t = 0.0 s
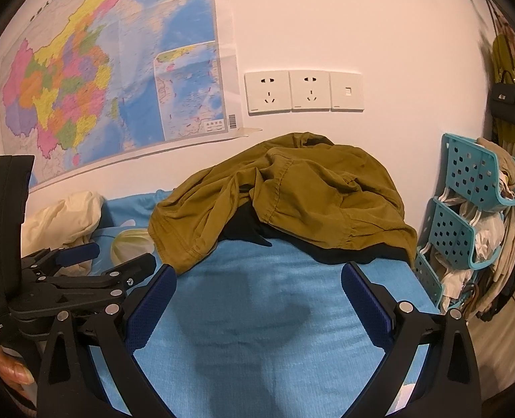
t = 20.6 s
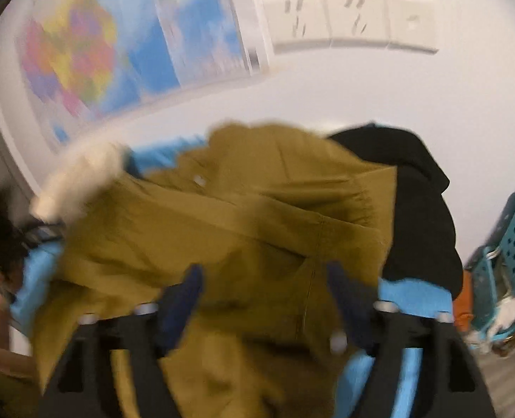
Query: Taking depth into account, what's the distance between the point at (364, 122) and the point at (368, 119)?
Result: about 7mm
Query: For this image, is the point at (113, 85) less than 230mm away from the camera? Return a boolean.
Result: false
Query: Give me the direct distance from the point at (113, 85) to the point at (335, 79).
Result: about 383mm
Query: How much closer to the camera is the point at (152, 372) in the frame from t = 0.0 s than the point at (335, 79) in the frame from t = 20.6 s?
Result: 103mm
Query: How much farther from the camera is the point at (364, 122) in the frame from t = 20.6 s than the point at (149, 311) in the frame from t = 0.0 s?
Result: 180mm
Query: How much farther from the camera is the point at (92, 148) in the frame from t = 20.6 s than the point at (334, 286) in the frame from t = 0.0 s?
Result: 241mm
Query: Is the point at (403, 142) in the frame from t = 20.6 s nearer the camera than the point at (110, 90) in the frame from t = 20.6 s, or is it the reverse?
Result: the point at (403, 142) in the frame from t = 20.6 s
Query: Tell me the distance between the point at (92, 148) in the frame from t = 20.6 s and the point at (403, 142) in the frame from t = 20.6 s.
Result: about 662mm
